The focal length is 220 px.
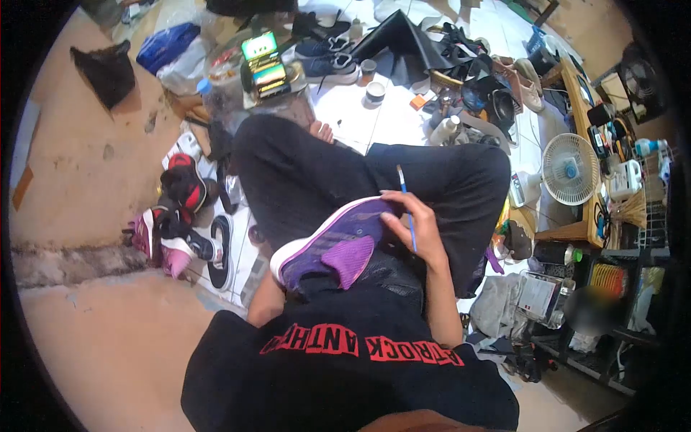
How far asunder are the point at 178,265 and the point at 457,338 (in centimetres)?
74.1

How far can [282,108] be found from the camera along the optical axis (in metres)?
0.499

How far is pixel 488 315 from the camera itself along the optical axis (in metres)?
0.576

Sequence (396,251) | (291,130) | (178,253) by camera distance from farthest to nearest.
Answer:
(178,253)
(396,251)
(291,130)

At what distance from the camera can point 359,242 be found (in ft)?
1.233

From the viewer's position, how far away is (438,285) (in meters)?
0.367

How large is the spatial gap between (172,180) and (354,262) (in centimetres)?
52.3

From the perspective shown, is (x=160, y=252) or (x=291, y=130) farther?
(x=160, y=252)

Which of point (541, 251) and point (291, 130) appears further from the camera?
point (541, 251)

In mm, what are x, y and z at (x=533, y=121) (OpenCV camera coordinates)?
(826, -401, 651)

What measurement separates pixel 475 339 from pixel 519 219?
449 millimetres

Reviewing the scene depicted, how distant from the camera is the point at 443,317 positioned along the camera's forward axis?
14.79 inches

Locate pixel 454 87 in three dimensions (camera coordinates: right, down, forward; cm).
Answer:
(37.2, -43.1, 60.7)

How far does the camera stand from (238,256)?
665 millimetres

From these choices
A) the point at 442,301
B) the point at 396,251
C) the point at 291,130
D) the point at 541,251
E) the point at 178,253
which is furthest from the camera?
the point at 541,251

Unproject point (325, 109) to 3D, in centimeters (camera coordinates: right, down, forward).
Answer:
(-7.4, -34.7, 69.0)

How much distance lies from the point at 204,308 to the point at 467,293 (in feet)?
2.486

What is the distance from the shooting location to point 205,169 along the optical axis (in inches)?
26.81

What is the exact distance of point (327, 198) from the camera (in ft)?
1.316

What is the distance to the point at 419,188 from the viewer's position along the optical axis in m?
0.429

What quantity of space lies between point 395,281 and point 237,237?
20.90 inches

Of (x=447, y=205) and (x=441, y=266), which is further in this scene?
(x=447, y=205)

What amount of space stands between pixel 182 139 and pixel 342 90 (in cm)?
63.4
